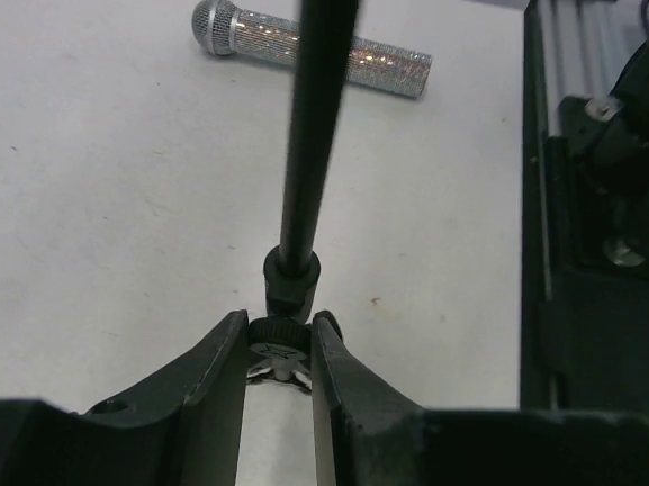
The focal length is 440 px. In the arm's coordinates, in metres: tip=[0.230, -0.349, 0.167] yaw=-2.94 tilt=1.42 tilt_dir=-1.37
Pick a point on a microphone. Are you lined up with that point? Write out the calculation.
Microphone: at (224, 28)
Going straight down, the gripper lands at: (278, 325)
Error right in the image ≈ -0.065 m
Error up in the image ≈ 0.347 m
Image right, in the arm's axes = (cos(yaw), sin(yaw)) = (cos(-2.94), sin(-2.94)) = (-0.980, -0.200)
Image up, in the arm's axes = (-sin(yaw), cos(yaw)) = (0.200, -0.980)
Move = error right × image right + error up × image up = -0.065 × (-0.980, -0.200) + 0.347 × (0.200, -0.980) = (0.133, -0.327) m
Goal = tip + move = (0.230, -0.349) + (0.133, -0.327) = (0.363, -0.676) m
Length of the move = √(0.133² + (-0.327)²) = 0.353 m
Lined up (within 0.02 m)? 0.353 ≥ 0.02, so no
